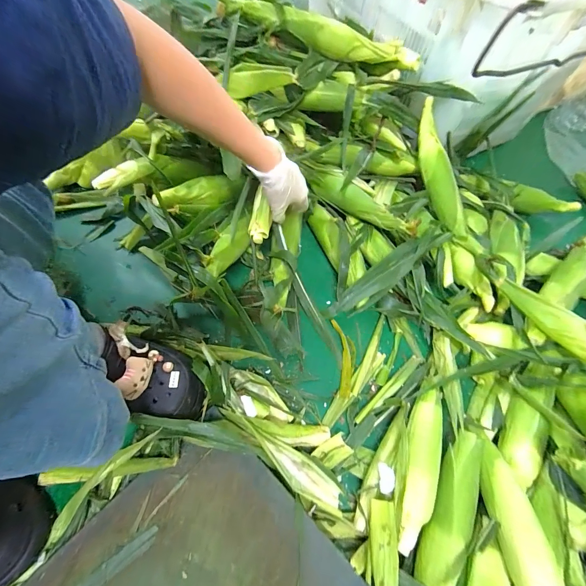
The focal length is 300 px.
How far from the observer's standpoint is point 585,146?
35.20 inches

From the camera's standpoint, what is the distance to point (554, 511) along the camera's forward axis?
415 millimetres

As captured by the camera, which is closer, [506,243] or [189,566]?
[189,566]

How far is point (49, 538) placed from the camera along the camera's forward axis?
380 mm

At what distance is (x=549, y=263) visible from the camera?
0.608 meters

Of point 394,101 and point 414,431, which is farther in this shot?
point 394,101

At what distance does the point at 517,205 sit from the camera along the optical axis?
680 mm

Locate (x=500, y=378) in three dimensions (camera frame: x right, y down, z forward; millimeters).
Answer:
(380, 157, 540)

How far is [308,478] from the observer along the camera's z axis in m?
0.418

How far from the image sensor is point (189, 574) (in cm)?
36.8

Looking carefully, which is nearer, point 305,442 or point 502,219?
point 305,442

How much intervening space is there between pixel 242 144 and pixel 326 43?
0.374 metres

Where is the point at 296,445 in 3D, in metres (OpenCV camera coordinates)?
(0.005, 0.230, 0.446)

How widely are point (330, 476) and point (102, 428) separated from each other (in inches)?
12.08

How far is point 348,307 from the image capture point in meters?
0.557

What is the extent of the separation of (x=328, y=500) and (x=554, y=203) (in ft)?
2.657

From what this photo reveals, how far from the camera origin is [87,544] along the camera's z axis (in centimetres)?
37.4

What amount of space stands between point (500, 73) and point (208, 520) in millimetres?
855

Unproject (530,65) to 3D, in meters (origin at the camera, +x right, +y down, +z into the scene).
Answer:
(0.437, -0.419, 0.543)

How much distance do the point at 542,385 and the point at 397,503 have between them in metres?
0.296

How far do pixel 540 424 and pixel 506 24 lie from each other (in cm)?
61.8
